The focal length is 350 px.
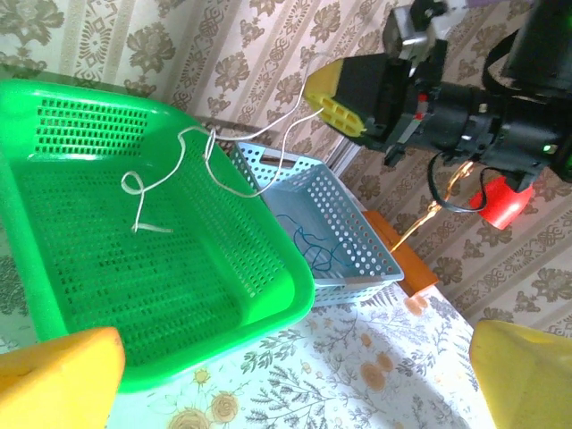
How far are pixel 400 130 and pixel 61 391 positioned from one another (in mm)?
248

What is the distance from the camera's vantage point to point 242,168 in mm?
548

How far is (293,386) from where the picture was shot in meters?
0.397

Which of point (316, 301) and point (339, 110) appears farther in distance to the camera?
point (316, 301)

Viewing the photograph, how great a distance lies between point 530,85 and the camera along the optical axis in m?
0.249

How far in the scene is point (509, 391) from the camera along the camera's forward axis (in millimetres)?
79

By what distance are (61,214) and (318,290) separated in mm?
321

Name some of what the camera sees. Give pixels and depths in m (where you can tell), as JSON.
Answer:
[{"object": "blue basket", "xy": [358, 223], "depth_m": 0.617}, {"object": "blue cable", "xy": [317, 247]}]

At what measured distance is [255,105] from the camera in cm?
66.8

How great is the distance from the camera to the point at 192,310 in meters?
0.396

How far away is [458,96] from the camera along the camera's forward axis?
0.261 metres

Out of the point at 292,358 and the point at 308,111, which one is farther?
the point at 308,111

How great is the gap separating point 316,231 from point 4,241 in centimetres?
45.5

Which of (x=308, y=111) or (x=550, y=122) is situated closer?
(x=550, y=122)

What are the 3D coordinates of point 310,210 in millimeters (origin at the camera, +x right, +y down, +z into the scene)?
(42, -9, 691)

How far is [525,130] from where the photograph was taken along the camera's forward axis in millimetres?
257

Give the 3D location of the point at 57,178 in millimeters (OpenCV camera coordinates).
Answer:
(-289, -46, 430)

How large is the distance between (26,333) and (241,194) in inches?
10.38
